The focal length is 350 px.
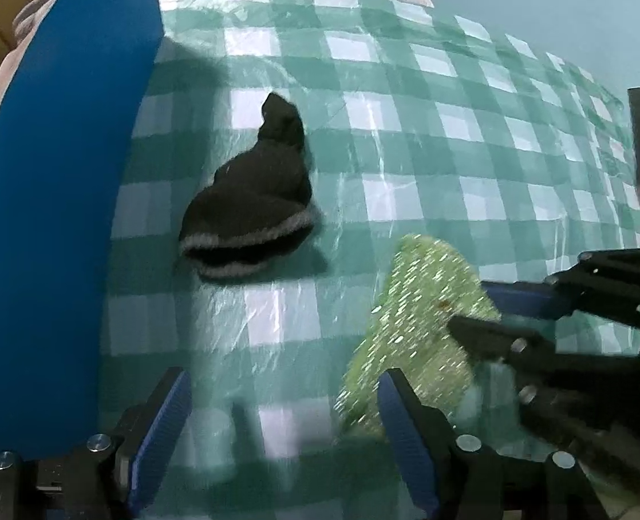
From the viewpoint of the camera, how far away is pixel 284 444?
150 mm

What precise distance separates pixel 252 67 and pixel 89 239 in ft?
0.450

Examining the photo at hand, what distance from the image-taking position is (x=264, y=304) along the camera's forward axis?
162 mm

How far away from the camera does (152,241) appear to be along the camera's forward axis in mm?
156

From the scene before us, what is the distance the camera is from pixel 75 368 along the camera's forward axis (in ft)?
0.371

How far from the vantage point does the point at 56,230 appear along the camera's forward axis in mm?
97

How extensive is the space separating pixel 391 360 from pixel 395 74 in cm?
18.2

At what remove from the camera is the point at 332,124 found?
0.191 meters

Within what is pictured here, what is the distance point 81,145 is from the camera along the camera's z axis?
10.8 cm

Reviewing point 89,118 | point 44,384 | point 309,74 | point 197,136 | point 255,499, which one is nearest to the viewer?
point 44,384

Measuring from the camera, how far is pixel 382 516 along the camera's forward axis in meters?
0.151

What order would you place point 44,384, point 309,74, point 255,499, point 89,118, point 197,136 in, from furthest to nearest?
point 309,74
point 197,136
point 255,499
point 89,118
point 44,384

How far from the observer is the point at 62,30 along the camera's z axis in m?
0.071

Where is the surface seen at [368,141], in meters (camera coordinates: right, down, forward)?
(0.029, -0.068, 0.194)

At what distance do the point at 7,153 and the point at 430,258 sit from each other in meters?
0.172

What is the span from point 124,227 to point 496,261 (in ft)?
0.689

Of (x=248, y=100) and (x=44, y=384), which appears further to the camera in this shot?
(x=248, y=100)

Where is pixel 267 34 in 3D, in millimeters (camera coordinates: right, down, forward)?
(-30, -149, 196)

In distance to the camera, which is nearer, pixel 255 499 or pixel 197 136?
pixel 255 499

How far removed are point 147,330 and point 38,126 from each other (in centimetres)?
10.4

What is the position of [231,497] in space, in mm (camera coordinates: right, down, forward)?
(-40, 114, 138)

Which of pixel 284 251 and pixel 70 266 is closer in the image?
pixel 70 266

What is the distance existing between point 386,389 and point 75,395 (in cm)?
12.2
